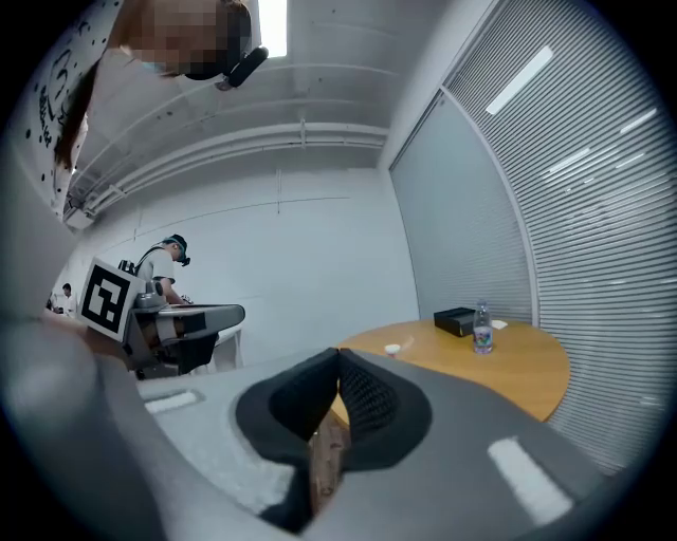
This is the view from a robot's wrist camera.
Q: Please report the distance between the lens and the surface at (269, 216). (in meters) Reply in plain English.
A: As far as I can tell, the surface at (269, 216) is 1.8 m from the camera.
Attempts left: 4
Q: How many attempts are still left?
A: There are 4 attempts left.
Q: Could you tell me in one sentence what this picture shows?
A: A fisheye view past a gripper's dark fingertips shows a round wooden table with a plastic bottle and a black box on it, in a white room with people on the left.
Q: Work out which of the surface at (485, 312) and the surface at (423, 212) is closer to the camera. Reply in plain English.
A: Comparing the surface at (485, 312) and the surface at (423, 212), the smaller distance from the camera belongs to the surface at (485, 312).
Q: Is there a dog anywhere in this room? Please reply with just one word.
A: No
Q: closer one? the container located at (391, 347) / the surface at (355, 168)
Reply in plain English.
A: Of the surface at (355, 168) and the container located at (391, 347), the one nearer the lens is the container located at (391, 347).
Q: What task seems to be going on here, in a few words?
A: Moving a gripper near a table
